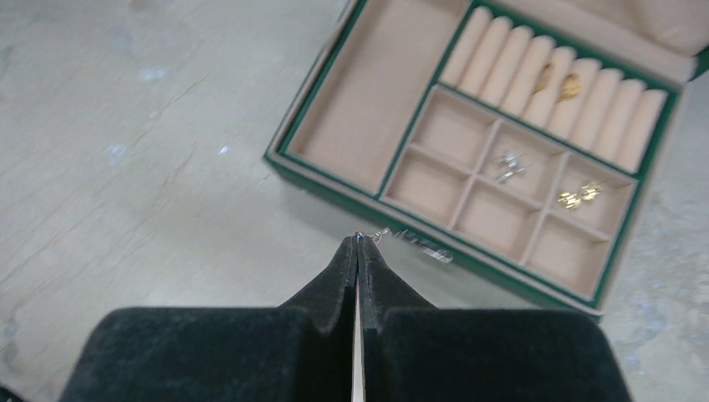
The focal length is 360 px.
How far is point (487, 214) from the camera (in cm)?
23.8
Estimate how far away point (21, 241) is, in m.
0.270
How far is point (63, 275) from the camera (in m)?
0.267
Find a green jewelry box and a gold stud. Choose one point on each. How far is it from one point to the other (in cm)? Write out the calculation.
Green jewelry box: at (402, 129), depth ≈ 24.3 cm
Gold stud: at (545, 74), depth ≈ 23.8 cm
Gap in the image plane ≈ 10.1 cm
Depth gap = 24.3 - 23.8 = 0.5 cm
Straight-line distance = √(gap in the image plane² + depth gap²) = √(10.1² + 0.5²) = 10.1 cm
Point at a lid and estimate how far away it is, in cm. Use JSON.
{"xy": [650, 31], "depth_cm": 23.4}
